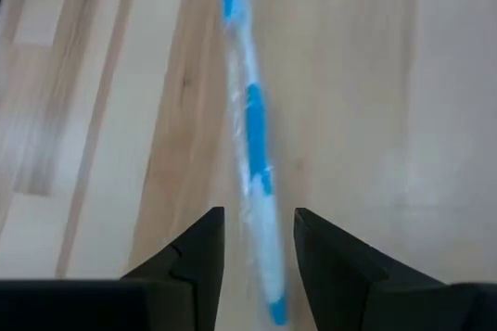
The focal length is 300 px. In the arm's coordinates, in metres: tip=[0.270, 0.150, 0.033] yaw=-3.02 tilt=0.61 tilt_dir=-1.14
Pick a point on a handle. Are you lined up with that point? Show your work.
Handle: pixel (256, 176)
Going straight down, the gripper lands at: (269, 222)
Gap right in the picture ≈ -0.006 m
Gap up in the picture ≈ 0.023 m
Picture right, in the arm's axes = (cos(yaw), sin(yaw)) = (cos(-3.02), sin(-3.02)) = (-0.993, -0.121)
Picture up, in the arm's axes = (-sin(yaw), cos(yaw)) = (0.121, -0.993)
Move = gap right · picture right + gap up · picture up = -0.006 · (-0.993, -0.121) + 0.023 · (0.121, -0.993) = (0.009, -0.022) m
New position = tip + move = (0.270, 0.150) + (0.009, -0.022) = (0.279, 0.128) m
Distance to move = √(0.009² + (-0.022)²) = 0.024 m
Lined up (within 0.02 m)? 0.024 ≥ 0.02, so no
